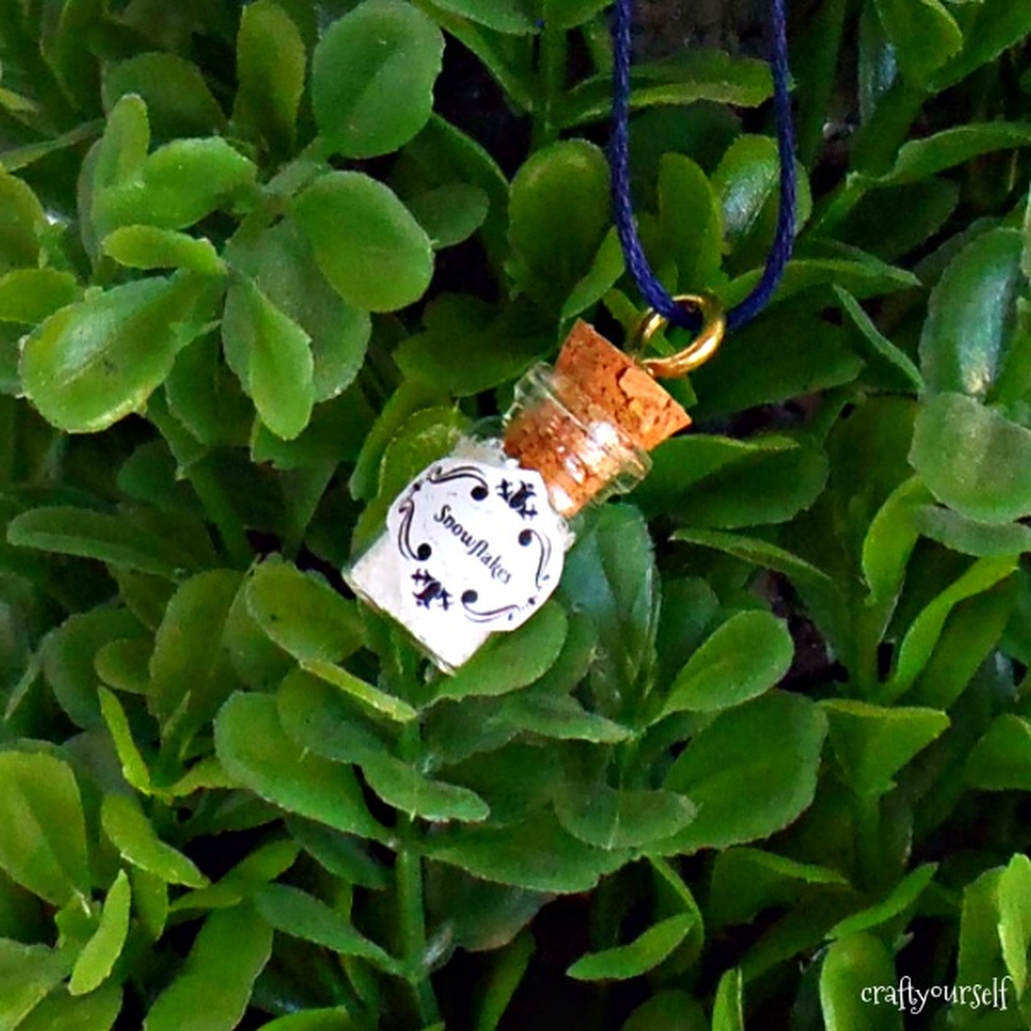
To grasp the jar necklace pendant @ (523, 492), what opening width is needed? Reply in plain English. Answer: The real-world width of the jar necklace pendant @ (523, 492) is close to 1.1 centimetres.
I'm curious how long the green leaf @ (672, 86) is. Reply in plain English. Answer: Physically, the green leaf @ (672, 86) is about 1.7 centimetres in length.
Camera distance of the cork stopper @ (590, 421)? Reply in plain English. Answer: Relative to the camera, the cork stopper @ (590, 421) sits at a depth of 15.9 centimetres.
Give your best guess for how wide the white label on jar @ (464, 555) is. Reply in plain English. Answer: To grasp the white label on jar @ (464, 555), the gripper must open about 1.4 centimetres.
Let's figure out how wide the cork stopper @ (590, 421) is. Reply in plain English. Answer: From the image, the width of the cork stopper @ (590, 421) is estimated at 1.1 centimetres.
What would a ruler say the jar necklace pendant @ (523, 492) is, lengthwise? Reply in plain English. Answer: In the real world, the longest dimension of the jar necklace pendant @ (523, 492) is about 3.5 centimetres.
